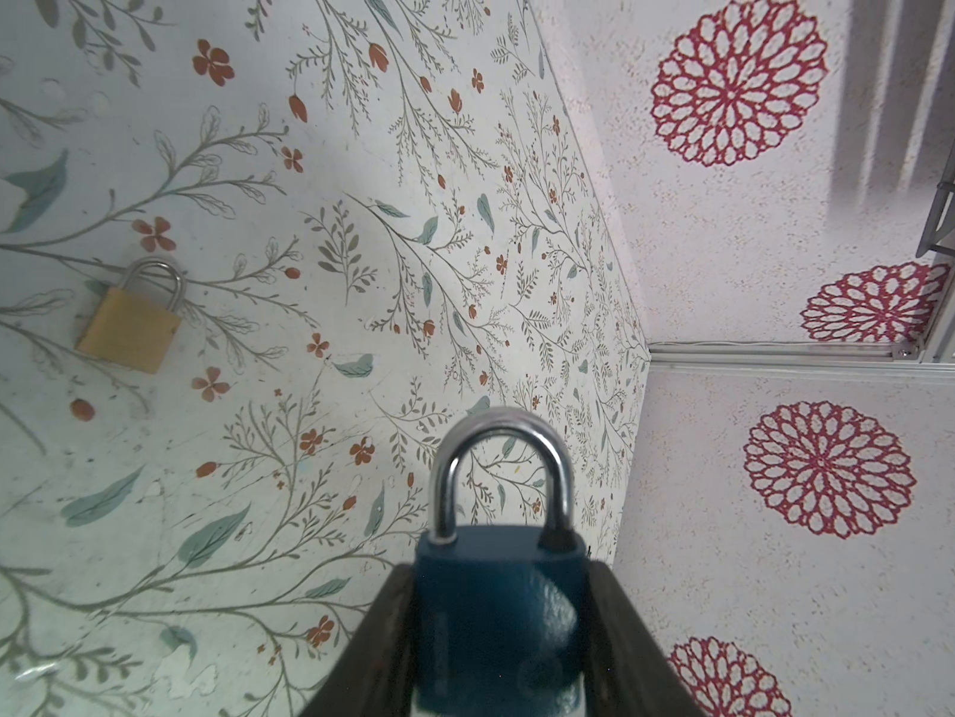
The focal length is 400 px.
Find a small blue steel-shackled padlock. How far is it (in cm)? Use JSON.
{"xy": [503, 588], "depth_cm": 8.3}
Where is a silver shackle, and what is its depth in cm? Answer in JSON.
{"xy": [499, 422], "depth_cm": 9.1}
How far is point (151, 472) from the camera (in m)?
0.168
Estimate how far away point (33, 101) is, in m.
0.139
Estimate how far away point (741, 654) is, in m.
0.561
